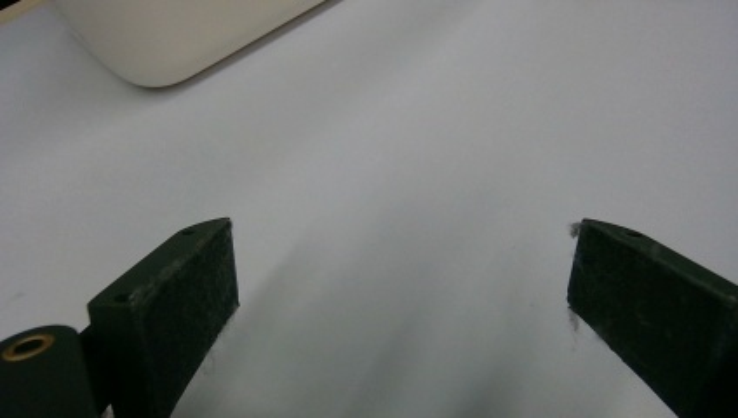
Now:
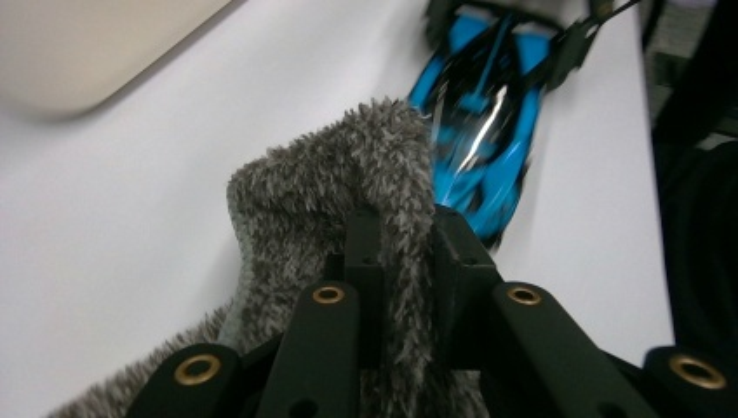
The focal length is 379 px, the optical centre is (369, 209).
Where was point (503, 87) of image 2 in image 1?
moved
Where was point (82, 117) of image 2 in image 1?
[170, 90]
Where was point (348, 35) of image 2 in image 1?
[419, 42]
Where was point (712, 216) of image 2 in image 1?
out of view
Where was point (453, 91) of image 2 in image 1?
moved
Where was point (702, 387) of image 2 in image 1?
on the gripper
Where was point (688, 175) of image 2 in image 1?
out of view
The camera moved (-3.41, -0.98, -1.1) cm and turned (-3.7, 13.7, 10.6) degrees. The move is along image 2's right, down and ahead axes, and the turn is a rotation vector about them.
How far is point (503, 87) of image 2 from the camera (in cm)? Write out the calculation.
Match in image 1: it moved, so can't triangulate
Depth ≈ 19.2 cm
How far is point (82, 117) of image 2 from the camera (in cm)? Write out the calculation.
Match in image 1: (170, 90)
Lens distortion: small
Without the rotation = (170, 90) rotated by (3.7, -13.7, -10.6) degrees = (2, 94)
Parallax in x = 2 − 82 = -80 px
Pixels from centre = 2 − 369 = -367 px
Depth = (focal length × move right − pixels from centre × move ahead) / parallax = (379 × (-3.41) − (-367) × (-1.1)) / (-80) = (-1292.39 − 403.7) / (-80) = -1696.09 / (-80) = 21.2 cm
